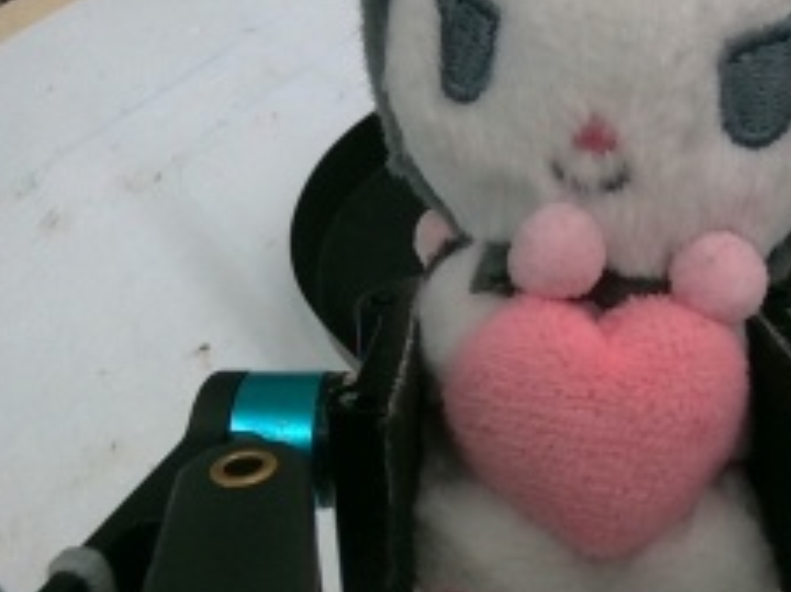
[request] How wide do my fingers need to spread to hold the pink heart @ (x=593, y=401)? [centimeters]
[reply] 2.8
